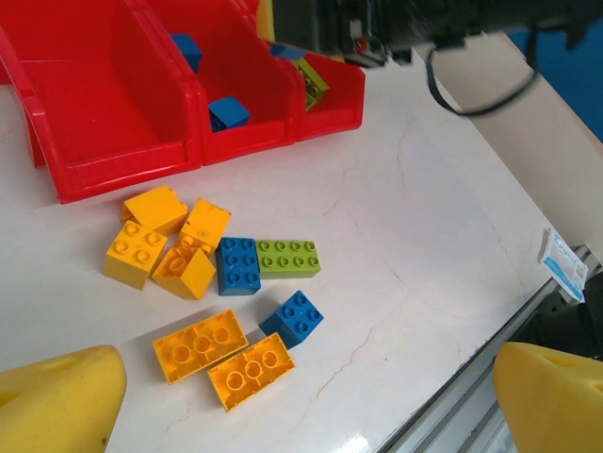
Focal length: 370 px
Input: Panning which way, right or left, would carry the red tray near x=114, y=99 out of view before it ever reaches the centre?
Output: Right.
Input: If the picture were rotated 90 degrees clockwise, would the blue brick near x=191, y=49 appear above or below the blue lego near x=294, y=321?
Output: Above.
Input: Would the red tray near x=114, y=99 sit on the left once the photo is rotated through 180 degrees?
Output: No.
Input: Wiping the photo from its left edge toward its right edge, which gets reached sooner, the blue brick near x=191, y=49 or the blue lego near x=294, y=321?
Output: The blue brick.
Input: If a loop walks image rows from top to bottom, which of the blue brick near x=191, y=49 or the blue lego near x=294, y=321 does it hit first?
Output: The blue brick.
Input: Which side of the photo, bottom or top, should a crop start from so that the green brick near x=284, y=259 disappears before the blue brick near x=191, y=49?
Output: Bottom.
